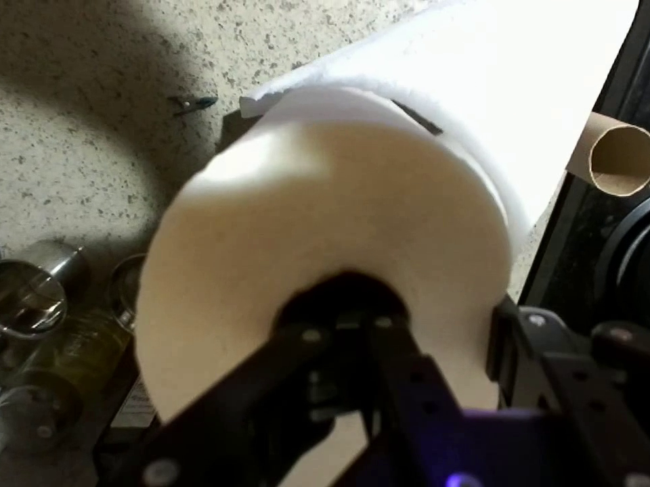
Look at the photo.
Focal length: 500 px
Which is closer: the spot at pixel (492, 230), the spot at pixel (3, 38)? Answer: the spot at pixel (492, 230)
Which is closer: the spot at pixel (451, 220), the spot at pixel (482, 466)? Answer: the spot at pixel (482, 466)
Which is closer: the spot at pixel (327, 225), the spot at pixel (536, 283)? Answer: the spot at pixel (327, 225)
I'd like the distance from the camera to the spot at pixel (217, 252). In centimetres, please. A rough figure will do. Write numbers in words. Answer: thirteen centimetres
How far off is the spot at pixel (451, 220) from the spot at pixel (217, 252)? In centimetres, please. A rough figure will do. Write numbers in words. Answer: six centimetres
